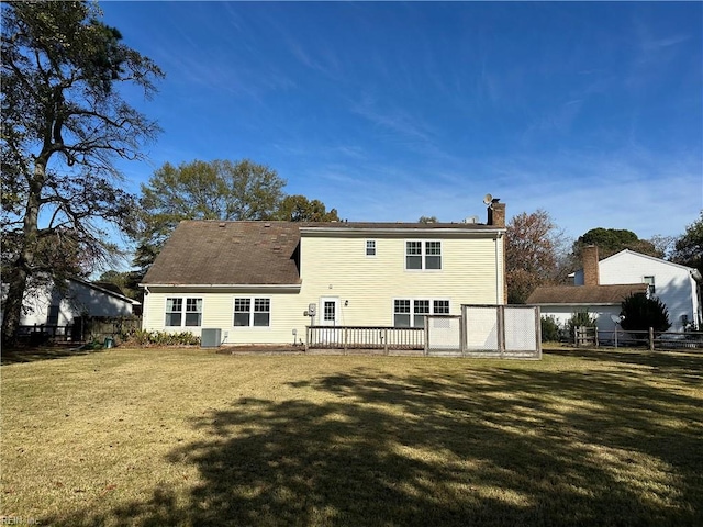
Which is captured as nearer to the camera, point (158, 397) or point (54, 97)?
point (158, 397)

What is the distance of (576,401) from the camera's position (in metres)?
8.48

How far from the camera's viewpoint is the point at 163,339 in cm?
2019

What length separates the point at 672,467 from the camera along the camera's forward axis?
4824 millimetres

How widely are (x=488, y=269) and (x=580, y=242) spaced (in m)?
48.0

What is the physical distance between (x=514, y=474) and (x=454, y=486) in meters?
0.75

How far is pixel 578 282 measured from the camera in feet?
129

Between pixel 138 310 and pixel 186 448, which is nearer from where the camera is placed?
pixel 186 448

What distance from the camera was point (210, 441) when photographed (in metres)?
5.68

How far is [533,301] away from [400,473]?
32.1 metres

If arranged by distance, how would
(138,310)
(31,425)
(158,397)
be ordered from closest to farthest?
(31,425) → (158,397) → (138,310)

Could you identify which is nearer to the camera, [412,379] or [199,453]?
[199,453]

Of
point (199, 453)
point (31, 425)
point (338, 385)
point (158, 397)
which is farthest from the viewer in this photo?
point (338, 385)

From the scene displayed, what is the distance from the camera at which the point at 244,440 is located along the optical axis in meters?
5.73

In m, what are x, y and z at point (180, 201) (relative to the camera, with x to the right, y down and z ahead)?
(-15.36, -5.58, 40.62)

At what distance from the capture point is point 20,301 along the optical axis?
17.9 metres

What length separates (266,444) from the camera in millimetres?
5605

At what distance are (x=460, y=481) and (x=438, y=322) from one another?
12776 millimetres

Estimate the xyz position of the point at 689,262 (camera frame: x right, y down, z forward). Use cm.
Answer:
(3329, -5, 4453)

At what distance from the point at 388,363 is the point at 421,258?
7879 mm

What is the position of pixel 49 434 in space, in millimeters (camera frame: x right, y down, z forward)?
(-4033, 2285, 6043)

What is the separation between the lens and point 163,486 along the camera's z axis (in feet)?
14.0

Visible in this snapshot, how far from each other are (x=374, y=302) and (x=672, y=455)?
629 inches
